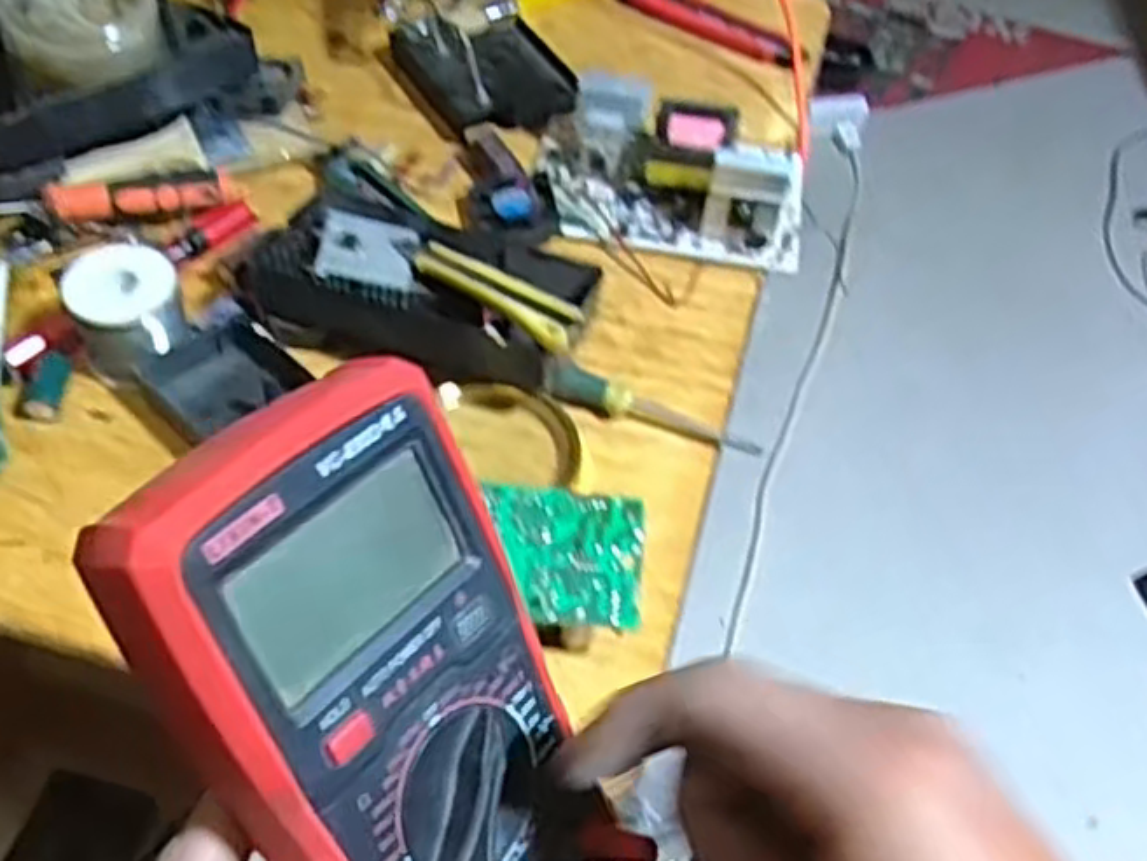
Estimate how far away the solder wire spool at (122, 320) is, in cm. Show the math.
Edge pixels: (75, 257), (132, 377)
True size: about 6.6 cm
Apparent size = sqrt((132 - 75)^2 + (377 - 257)^2) = 133 px
Focal length: about 1110 px
Depth = focal length * true size / apparent size = 1110 * 6.6 / 133 = 55.1 cm
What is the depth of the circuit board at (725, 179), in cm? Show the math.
Edge pixels: (543, 147), (803, 194)
True size: about 16.0 cm
Apparent size = sqrt((803 - 543)^2 + (194 - 147)^2) = 264 px
Depth = focal length * true size / apparent size = 1110 * 16.0 / 264 = 67.3 cm
